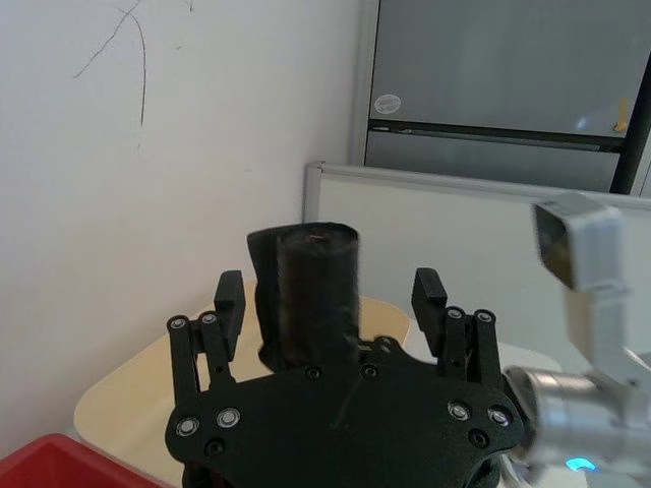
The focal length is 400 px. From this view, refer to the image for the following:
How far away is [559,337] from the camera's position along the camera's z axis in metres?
0.786

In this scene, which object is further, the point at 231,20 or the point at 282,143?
the point at 282,143

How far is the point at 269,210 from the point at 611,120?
2.823ft

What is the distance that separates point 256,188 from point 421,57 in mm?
657

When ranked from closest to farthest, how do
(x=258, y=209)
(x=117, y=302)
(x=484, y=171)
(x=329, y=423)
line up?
(x=329, y=423)
(x=117, y=302)
(x=258, y=209)
(x=484, y=171)

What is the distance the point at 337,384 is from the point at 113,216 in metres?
0.399

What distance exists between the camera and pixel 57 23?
0.343 metres

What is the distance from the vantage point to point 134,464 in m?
0.404

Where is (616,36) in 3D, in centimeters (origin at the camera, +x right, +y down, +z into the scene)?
(68.3, -49.0, 92.6)

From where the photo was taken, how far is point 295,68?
741 millimetres

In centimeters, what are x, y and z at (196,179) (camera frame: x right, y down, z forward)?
(-17.7, -9.2, 55.4)

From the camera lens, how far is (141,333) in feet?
1.671

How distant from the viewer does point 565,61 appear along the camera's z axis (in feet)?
3.170

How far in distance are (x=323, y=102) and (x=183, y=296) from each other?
0.543 metres

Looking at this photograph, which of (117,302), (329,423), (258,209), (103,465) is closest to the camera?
(329,423)

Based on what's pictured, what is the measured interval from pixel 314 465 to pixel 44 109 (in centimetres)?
38.9

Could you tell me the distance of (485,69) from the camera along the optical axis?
102.2 cm

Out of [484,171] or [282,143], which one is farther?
[484,171]

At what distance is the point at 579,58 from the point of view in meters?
0.956

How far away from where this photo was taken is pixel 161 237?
0.513m

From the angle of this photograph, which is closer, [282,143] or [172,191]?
[172,191]

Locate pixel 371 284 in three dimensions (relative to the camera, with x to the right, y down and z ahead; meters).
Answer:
(0.105, 0.085, 0.889)

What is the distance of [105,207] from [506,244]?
697 millimetres
